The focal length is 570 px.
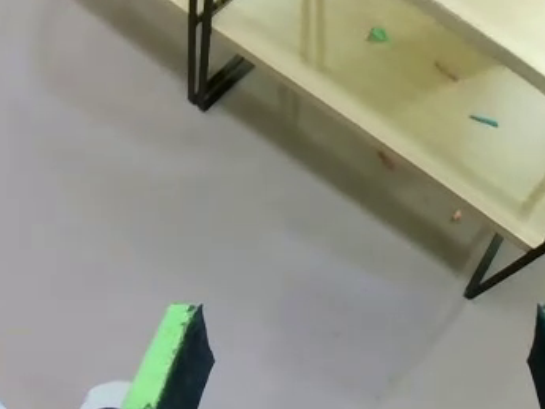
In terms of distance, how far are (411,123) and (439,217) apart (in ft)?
0.61

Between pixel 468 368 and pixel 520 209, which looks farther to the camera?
pixel 468 368

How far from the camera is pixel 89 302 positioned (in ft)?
1.94

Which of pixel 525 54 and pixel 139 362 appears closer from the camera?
pixel 525 54

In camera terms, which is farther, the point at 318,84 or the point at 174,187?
the point at 174,187

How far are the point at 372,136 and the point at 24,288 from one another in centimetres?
40.5

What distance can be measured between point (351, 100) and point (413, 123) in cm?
6.4

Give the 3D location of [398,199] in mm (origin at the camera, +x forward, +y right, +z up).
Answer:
(679, 153, 5)

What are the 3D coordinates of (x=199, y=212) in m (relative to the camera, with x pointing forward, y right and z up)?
(0.645, -0.083, -0.010)

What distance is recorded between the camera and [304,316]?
0.61m

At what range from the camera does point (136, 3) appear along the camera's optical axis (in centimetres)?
75.3

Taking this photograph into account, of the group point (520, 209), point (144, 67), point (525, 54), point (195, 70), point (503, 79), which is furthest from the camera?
point (144, 67)

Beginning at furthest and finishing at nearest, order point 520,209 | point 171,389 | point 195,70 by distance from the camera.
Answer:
1. point 195,70
2. point 520,209
3. point 171,389

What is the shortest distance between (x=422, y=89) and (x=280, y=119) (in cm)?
20.9

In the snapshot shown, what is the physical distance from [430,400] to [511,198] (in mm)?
243

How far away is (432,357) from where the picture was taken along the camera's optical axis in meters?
0.60

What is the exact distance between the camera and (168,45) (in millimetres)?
730

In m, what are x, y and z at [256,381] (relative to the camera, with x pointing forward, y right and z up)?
(0.577, -0.020, -0.185)

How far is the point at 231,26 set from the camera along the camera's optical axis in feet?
1.82

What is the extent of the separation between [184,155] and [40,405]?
0.33 m

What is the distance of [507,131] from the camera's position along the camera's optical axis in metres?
0.54

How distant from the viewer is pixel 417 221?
2.200ft

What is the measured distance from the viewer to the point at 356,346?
60.3cm
